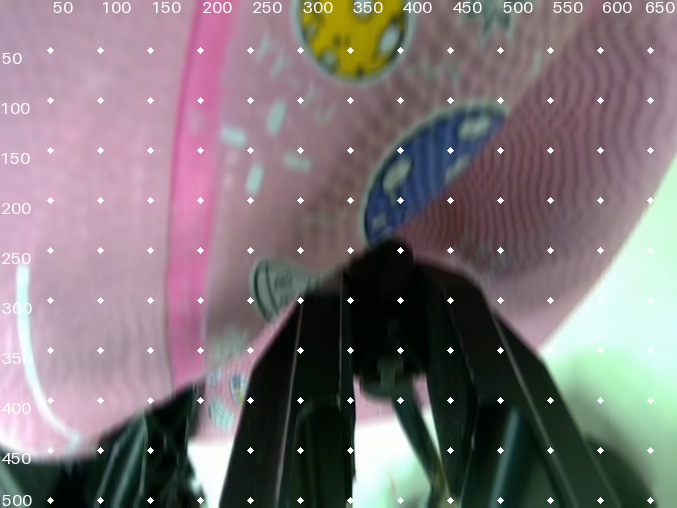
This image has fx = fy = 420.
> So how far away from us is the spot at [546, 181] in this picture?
3 in
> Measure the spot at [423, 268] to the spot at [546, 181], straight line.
1 in
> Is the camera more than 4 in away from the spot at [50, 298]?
no
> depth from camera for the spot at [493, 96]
2 in
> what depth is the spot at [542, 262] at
4 in
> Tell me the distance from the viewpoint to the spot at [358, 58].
2 in
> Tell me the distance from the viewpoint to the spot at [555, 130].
3 in
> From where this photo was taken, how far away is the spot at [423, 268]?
3 in
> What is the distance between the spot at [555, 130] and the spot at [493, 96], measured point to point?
1 in
